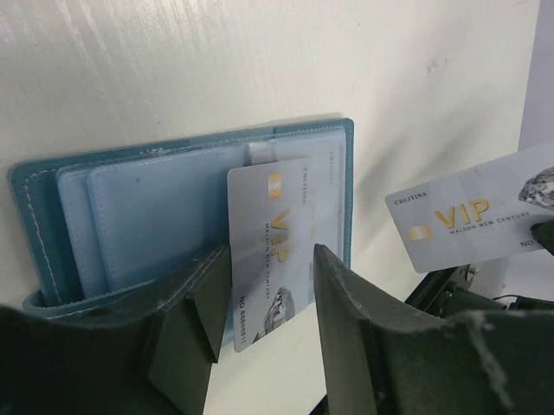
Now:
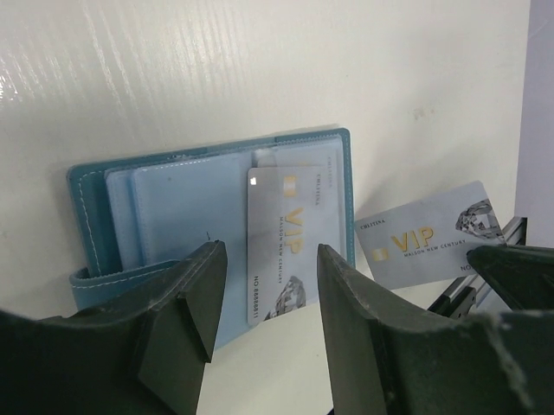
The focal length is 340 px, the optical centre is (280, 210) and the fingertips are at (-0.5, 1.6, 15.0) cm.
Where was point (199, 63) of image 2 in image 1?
[190, 17]
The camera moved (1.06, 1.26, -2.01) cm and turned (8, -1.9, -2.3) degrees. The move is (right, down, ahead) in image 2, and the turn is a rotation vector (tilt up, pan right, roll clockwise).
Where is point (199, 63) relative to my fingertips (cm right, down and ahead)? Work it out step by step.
In image 1: (190, 17)
Lens distortion: small
Without the rotation = (190, 17) rotated by (-8, 1.9, 2.3) degrees = (214, 74)
Parallax in x = 214 - 199 = 15 px
Pixels from centre = 214 - 280 = -66 px
Depth = (focal length × move right - pixels from centre × move ahead) / parallax = (340 × 1.06 - (-66) × (-2.01)) / 15 = (360.4 - 132.66) / 15 = 227.74 / 15 = 15.2 cm
Right of the camera = (x - centre x) × depth / focal length = (199 - 280) × 15.2 / 340 = -3.6 cm
Down from the camera = (y - centre y) × depth / focal length = (63 - 210) × 15.2 / 340 = -6.6 cm
From the fingertips = (right, down, depth) - fingertips = (-3.6, -6.6, 15.2) - (-0.5, 1.6, 15.0) = (-3.1, -8.2, 0.2) cm
Would closing now pinch that exact spot? no
